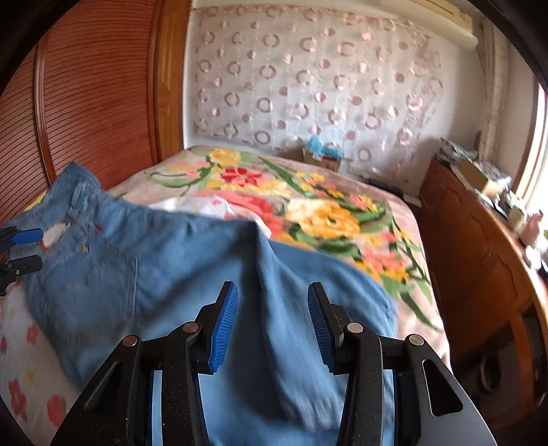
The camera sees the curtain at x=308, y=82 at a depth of 1.402 metres.
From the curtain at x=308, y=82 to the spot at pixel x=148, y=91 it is 1.188 metres.
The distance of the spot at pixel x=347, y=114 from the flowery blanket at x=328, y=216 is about 1.181 metres.
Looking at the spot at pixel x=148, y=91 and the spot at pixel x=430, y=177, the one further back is the spot at pixel x=430, y=177.
